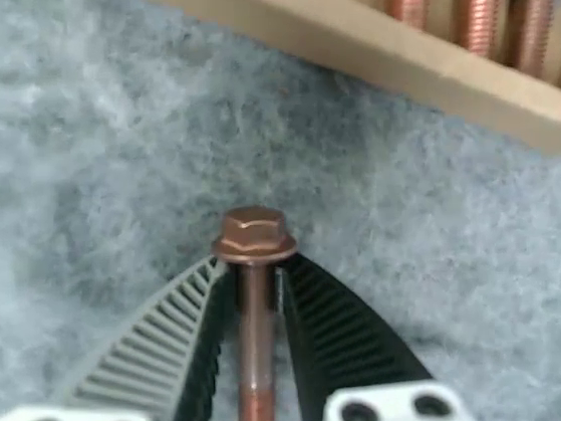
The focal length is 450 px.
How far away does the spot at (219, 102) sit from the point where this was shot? ~11.8 cm
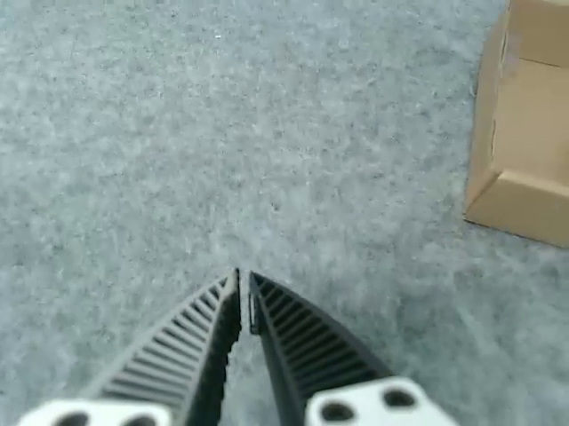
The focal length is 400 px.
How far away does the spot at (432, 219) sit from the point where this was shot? ~20.3 cm
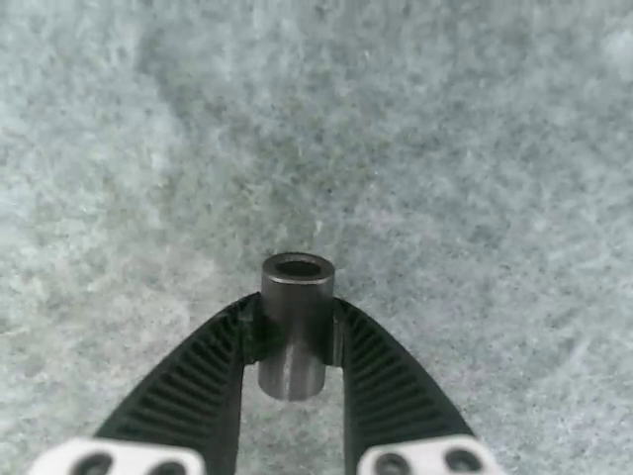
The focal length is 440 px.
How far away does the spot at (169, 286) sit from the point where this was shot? ~13.5 cm
